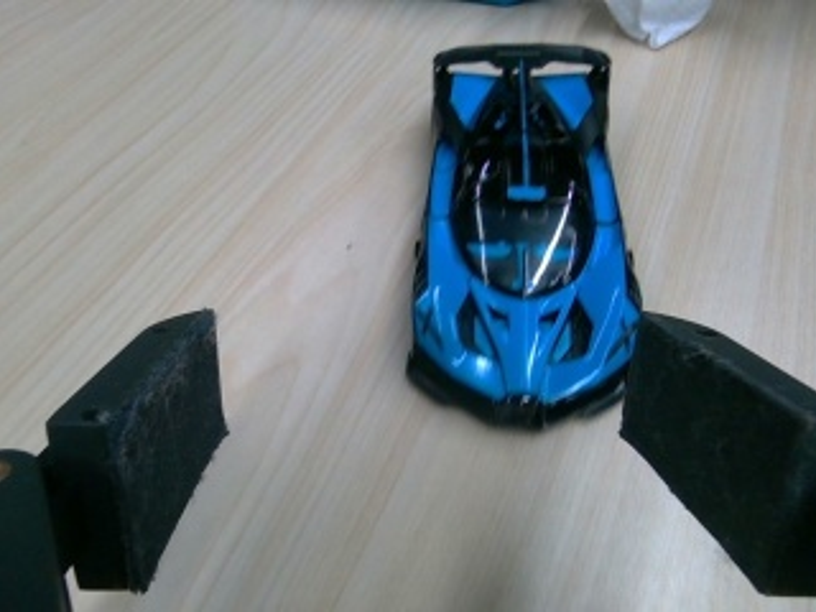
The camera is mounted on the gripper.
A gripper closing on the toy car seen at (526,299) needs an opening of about 6.3 cm.
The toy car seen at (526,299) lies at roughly 16.5 cm from the camera.
